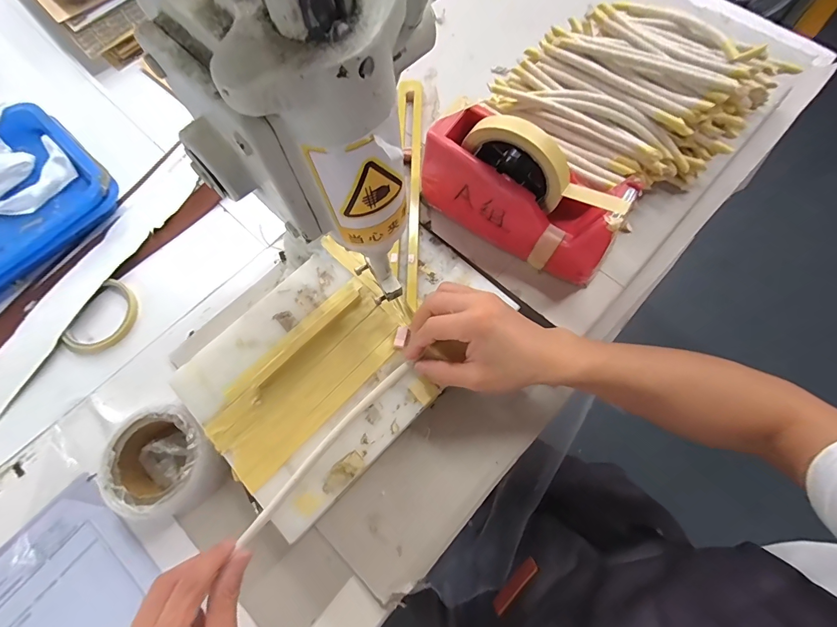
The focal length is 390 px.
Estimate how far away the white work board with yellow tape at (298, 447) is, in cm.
37.8
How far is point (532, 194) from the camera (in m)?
0.33
